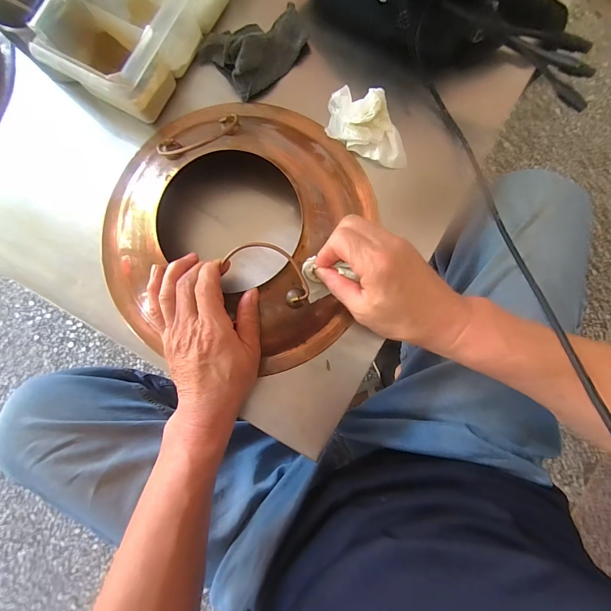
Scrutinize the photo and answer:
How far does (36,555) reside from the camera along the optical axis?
0.759 metres

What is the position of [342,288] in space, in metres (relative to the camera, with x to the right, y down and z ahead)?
(0.032, -0.015, 0.278)

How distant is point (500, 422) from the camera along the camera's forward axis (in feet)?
1.154

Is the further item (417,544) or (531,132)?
(531,132)

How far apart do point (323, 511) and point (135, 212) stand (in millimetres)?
353

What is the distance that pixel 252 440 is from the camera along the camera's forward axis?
1.351 feet

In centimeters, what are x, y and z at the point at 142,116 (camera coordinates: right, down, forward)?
(-17.4, -20.2, 34.3)

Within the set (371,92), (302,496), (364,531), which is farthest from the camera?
(302,496)

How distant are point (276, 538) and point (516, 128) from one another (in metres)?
1.014

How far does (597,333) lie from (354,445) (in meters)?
0.745

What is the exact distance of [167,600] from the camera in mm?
248

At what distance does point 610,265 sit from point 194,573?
1.028 m

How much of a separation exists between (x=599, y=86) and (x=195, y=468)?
3.971ft

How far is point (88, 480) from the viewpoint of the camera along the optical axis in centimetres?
32.2

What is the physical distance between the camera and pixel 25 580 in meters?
0.755

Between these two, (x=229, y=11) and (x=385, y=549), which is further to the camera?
(x=229, y=11)

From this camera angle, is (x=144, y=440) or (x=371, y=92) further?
(x=144, y=440)

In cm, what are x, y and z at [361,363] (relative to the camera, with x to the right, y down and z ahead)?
(5.7, 5.9, 32.9)

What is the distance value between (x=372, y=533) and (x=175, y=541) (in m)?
0.161

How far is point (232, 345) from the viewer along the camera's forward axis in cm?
27.0

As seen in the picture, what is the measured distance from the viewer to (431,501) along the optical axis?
0.964 ft

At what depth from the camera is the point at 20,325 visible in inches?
31.74

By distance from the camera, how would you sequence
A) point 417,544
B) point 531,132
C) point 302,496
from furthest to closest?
point 531,132, point 302,496, point 417,544
